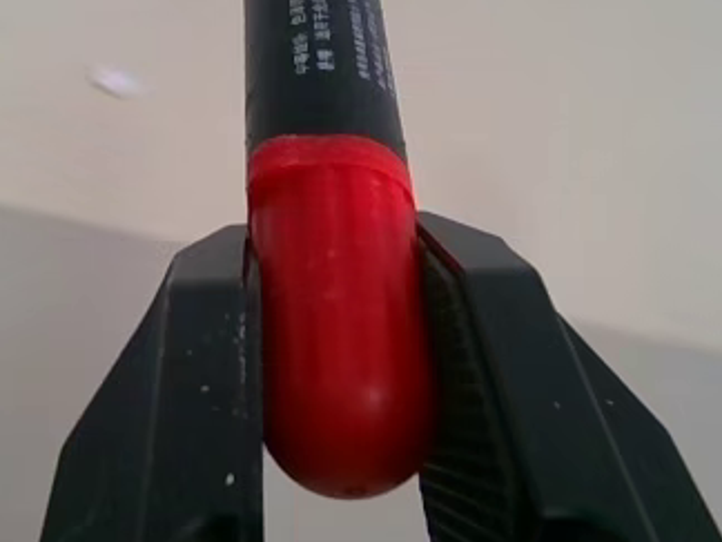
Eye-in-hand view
Compute the depth of the spot at x=293, y=239 in camera coordinates. No need to be exact. Answer: 85 millimetres.
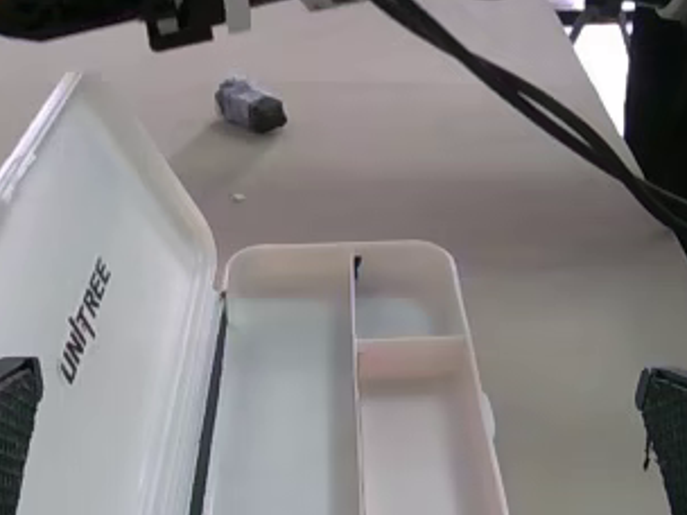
Compute the depth of the spot at x=89, y=373 in camera coordinates. No need to be exact. Answer: 223 millimetres.
